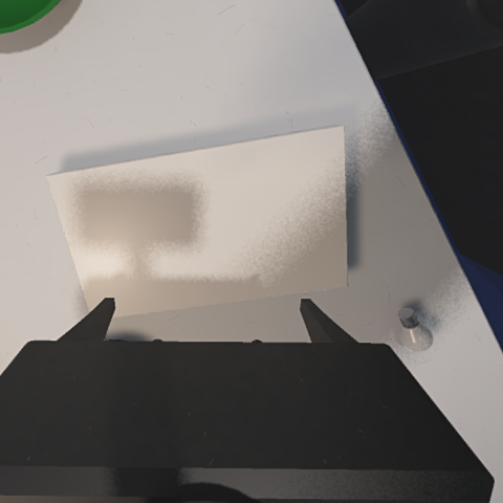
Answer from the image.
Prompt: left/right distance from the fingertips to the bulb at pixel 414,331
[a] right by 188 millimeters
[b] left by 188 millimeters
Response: [a]

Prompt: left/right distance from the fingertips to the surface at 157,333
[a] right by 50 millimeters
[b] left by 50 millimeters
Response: [b]

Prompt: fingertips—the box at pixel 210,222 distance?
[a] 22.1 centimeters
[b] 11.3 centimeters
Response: [b]

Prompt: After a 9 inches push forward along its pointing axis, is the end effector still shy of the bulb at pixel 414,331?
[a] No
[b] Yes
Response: [a]

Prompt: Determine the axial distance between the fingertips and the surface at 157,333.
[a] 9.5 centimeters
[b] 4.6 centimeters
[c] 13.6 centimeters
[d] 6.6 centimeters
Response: [c]

